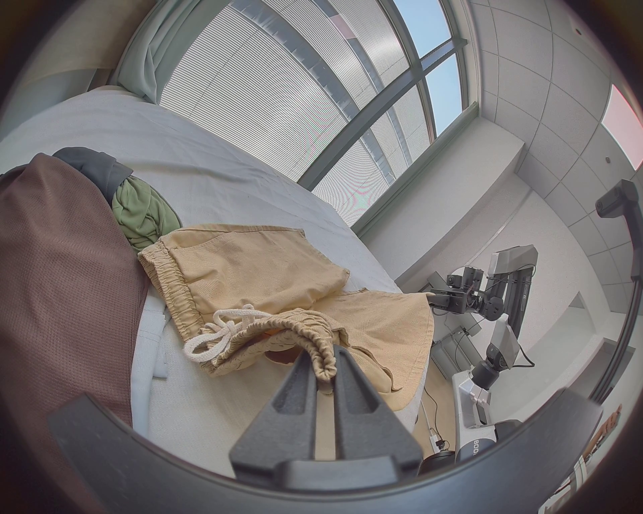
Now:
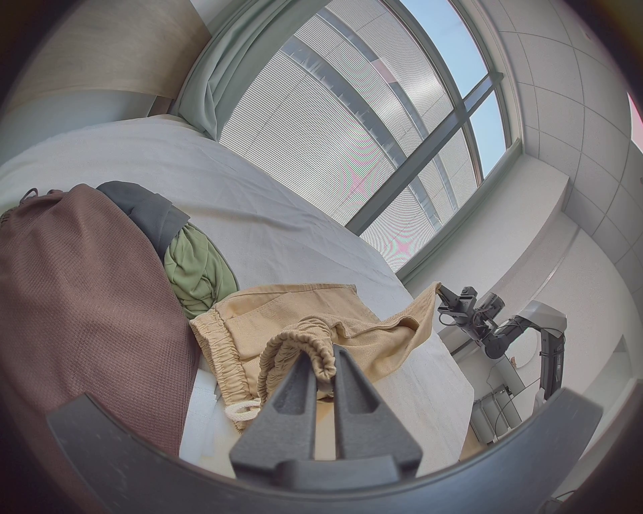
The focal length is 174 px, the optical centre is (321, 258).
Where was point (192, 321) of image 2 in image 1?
[139, 253]
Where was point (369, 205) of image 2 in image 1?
[320, 160]
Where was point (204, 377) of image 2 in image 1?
[154, 301]
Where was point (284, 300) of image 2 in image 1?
[228, 237]
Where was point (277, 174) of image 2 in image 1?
[222, 132]
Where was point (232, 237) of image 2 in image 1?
[175, 188]
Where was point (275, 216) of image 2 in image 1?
[218, 169]
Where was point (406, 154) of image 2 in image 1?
[360, 109]
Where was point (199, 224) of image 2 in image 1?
[141, 177]
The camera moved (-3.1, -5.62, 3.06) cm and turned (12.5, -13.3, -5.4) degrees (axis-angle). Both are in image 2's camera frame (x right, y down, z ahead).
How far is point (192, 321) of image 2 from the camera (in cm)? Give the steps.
Same point in image 1: (139, 253)
Lens distortion: too large to triangulate
Depth by eye: about 15.2 cm
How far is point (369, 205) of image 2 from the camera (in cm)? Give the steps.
Same point in image 1: (320, 160)
Lens distortion: too large to triangulate
Depth by eye: about 148.1 cm
